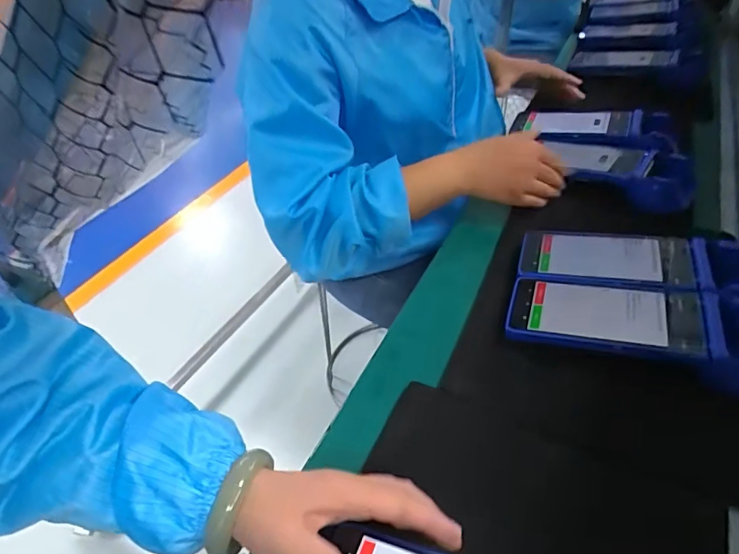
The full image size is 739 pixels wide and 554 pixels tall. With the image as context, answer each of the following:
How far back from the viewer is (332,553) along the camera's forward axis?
0.267 m

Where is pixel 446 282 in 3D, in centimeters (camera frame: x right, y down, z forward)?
(8.2, 0.6, 52.2)

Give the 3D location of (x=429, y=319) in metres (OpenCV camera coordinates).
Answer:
(0.059, 0.042, 0.489)

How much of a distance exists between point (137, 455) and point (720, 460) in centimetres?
39.7

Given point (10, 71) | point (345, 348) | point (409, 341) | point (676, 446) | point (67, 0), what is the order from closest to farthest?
1. point (67, 0)
2. point (10, 71)
3. point (676, 446)
4. point (409, 341)
5. point (345, 348)

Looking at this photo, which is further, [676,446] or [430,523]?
[676,446]

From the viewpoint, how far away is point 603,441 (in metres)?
0.374

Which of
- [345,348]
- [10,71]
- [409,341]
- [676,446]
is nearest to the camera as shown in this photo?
[10,71]

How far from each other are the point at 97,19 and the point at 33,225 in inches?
5.72

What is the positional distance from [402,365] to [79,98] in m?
0.348

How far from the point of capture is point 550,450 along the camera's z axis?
14.91 inches

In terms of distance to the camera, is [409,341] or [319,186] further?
[319,186]

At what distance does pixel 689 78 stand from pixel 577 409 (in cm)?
61.3

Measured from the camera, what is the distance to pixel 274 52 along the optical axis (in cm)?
51.4

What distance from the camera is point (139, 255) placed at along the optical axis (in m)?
2.001

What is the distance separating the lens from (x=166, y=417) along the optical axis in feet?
1.001

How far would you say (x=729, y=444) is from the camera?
35.2 cm

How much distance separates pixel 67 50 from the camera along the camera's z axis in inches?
5.72

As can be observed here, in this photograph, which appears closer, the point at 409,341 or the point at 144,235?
the point at 409,341

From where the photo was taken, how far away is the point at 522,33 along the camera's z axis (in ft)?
4.151

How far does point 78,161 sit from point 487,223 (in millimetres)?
478

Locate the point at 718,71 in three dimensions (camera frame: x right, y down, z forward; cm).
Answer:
(50.9, -29.9, 72.1)

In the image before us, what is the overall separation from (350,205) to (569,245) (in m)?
0.244
